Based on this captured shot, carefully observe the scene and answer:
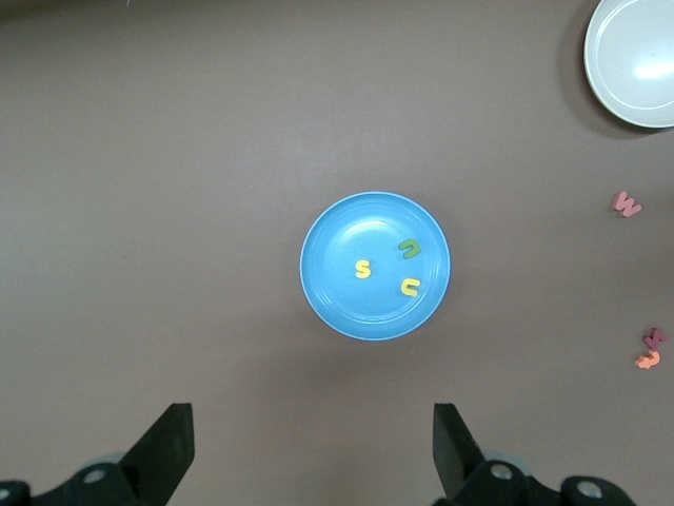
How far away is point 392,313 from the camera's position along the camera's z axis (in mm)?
557

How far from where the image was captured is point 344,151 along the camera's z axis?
1.787ft

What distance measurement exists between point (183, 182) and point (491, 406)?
53.1 centimetres

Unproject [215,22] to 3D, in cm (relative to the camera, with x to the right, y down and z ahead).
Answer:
(-16.3, -30.7, 52.9)

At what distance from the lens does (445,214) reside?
0.552 metres

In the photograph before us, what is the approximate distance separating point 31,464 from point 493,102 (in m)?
0.832

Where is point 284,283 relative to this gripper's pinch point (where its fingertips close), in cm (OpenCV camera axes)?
(-6.6, -2.7, 40.0)

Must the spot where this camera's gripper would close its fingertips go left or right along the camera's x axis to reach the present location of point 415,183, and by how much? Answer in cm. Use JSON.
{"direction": "right", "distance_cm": 11.1}

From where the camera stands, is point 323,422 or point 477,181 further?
point 323,422

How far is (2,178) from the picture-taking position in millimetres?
553

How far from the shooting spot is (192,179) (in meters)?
0.551

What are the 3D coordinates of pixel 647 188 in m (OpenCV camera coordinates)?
(0.413, -0.094, 0.545)

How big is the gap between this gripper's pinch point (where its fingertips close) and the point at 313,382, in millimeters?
430

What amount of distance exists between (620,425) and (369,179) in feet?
1.647

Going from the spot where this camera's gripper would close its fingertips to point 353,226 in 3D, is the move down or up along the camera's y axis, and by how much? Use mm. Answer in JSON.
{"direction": "up", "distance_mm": 104}

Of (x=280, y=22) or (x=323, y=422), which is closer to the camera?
(x=280, y=22)

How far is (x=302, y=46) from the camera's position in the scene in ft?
1.742

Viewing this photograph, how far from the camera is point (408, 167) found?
54.6 centimetres

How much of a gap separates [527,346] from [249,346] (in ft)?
1.281

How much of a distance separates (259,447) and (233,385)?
0.100 metres

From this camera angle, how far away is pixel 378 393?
57.9 cm

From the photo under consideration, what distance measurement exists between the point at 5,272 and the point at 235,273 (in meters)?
0.324

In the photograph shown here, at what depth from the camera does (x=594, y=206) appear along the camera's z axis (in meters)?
0.548

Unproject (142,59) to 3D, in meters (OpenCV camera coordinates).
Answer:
(-0.261, -0.262, 0.535)
